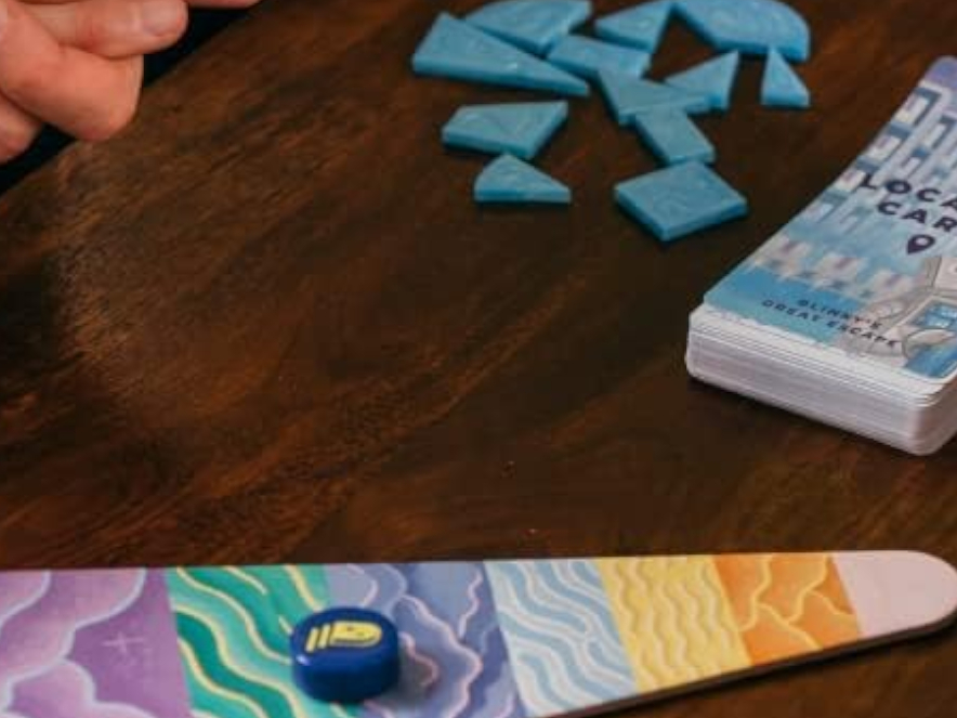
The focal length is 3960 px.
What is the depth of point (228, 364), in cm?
108.9
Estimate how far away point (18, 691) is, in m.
0.963
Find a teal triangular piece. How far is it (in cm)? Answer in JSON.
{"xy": [486, 61], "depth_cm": 120.6}
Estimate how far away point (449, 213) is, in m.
1.150
